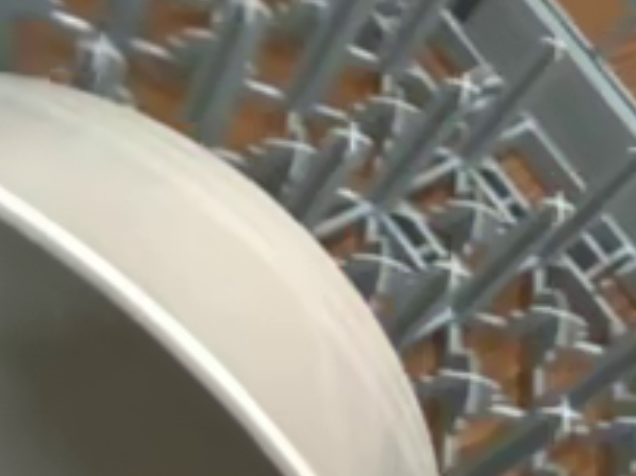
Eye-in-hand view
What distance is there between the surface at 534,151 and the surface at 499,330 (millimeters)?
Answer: ~96 mm
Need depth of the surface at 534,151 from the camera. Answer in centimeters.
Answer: ~43.9 cm
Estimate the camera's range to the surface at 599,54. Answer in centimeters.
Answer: ~40.6 cm
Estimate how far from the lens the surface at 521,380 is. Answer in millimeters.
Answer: ~379 mm
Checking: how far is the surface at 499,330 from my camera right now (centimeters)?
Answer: ~38.3 cm
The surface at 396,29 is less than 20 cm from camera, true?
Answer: No
